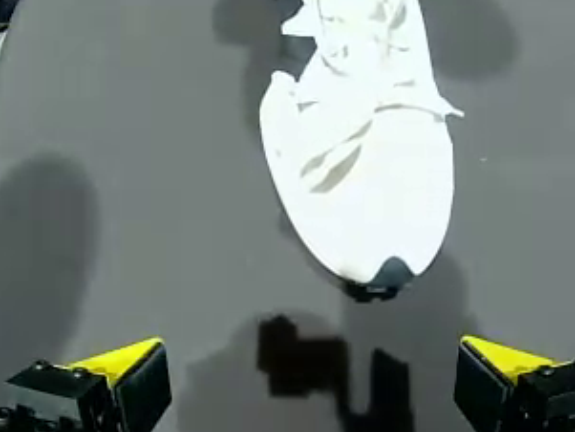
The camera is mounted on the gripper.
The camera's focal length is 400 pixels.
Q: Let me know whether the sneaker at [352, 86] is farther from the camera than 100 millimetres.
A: Yes
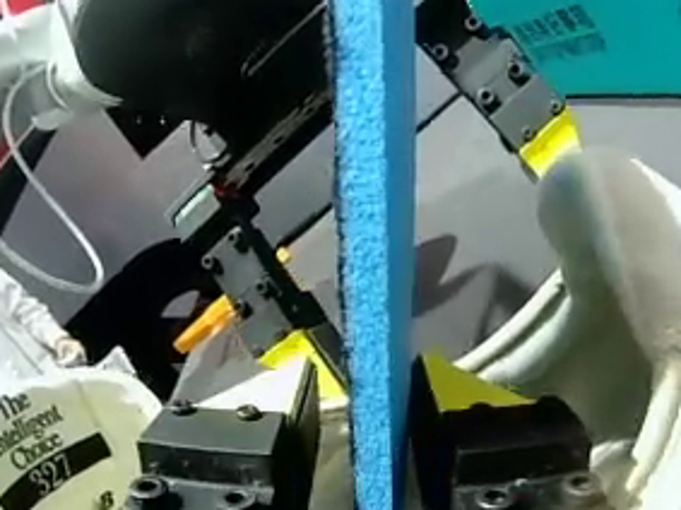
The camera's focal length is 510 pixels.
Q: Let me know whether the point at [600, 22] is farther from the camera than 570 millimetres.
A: No
